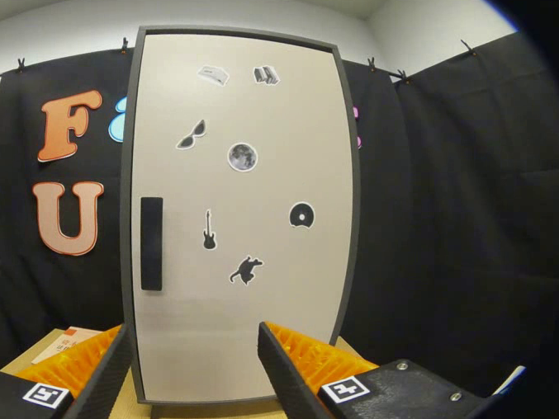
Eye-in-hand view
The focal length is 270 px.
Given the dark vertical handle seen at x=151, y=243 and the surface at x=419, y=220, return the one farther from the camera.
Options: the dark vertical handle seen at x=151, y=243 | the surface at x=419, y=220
the surface at x=419, y=220

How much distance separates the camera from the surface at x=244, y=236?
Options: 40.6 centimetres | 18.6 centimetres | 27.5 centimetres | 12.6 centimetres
40.6 centimetres

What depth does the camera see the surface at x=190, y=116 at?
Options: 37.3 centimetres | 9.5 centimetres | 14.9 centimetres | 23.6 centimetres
37.3 centimetres

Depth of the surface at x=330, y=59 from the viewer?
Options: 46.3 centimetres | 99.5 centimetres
46.3 centimetres

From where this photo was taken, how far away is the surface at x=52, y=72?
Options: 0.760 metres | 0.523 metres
0.760 metres

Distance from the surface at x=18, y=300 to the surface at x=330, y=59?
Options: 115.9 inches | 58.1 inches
58.1 inches

